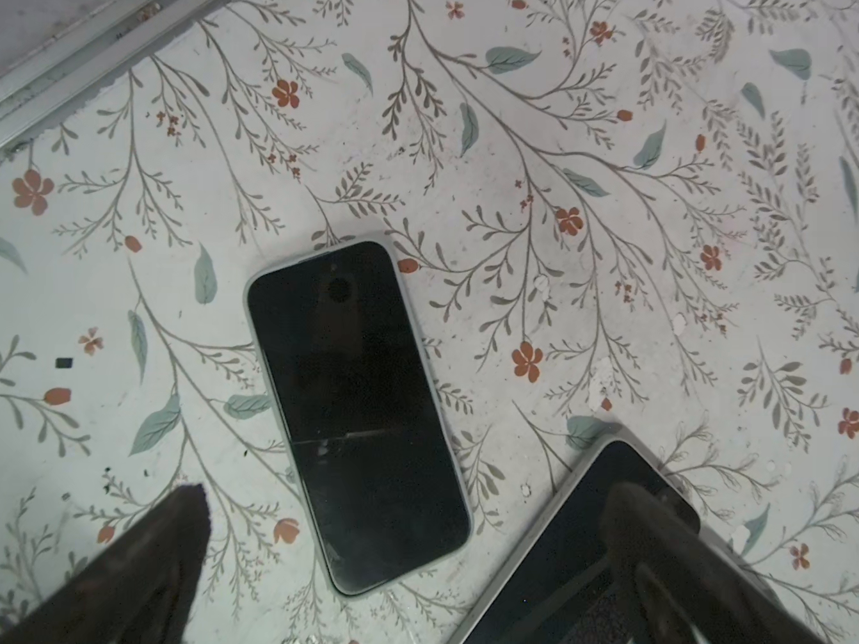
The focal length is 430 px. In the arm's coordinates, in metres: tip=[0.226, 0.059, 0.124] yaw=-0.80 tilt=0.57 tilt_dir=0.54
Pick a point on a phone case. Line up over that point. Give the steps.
Phone case: pixel (356, 242)
Going straight down, the gripper lands at: (368, 401)
Offset right in the picture ≈ -0.006 m
Offset up in the picture ≈ 0.071 m
Picture right, in the arm's axes = (cos(yaw), sin(yaw)) = (cos(-0.80), sin(-0.80)) = (0.697, -0.717)
Picture up, in the arm's axes = (-sin(yaw), cos(yaw)) = (0.717, 0.697)
Move = offset right × picture right + offset up × picture up = -0.006 × (0.697, -0.717) + 0.071 × (0.717, 0.697) = (0.047, 0.054) m
Goal = tip + move = (0.226, 0.059) + (0.047, 0.054) = (0.273, 0.113) m
Distance to move = √(0.047² + 0.054²) = 0.072 m
Already lined up (within 0.02 m)? 0.072 ≥ 0.02, so no
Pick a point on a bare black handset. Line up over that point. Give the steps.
Bare black handset: pixel (335, 330)
Going straight down, the gripper lands at: (368, 401)
Offset right in the picture ≈ -0.016 m
Offset up in the picture ≈ 0.032 m
Picture right, in the arm's axes = (cos(yaw), sin(yaw)) = (cos(-0.80), sin(-0.80)) = (0.697, -0.717)
Picture up, in the arm's axes = (-sin(yaw), cos(yaw)) = (0.717, 0.697)
Move = offset right × picture right + offset up × picture up = -0.016 × (0.697, -0.717) + 0.032 × (0.717, 0.697) = (0.012, 0.034) m
Goal = tip + move = (0.226, 0.059) + (0.012, 0.034) = (0.238, 0.093) m
Distance to move = √(0.012² + 0.034²) = 0.036 m
Already lined up (within 0.02 m)? 0.036 ≥ 0.02, so no
